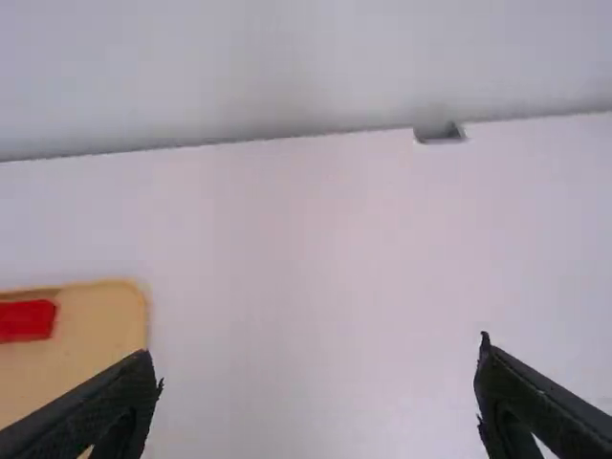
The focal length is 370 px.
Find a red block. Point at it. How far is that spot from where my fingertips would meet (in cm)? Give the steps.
Where the fingertips would meet: at (316, 368), depth ≈ 9.5 cm
Red block: at (26, 320), depth ≈ 32.2 cm
Ahead = object depth - fingertip depth = 32.2 - 9.5 = 22.7 cm
Right of the fingertips ≈ -25.2 cm
Down from the fingertips ≈ 4.2 cm
Total distance = √(ahead² + right² + down²) = √(22.7² + (-25.2)² + 4.2²) = 34.2 cm
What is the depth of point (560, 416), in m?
0.063
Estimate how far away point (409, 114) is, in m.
0.495
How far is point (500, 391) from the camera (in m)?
0.082
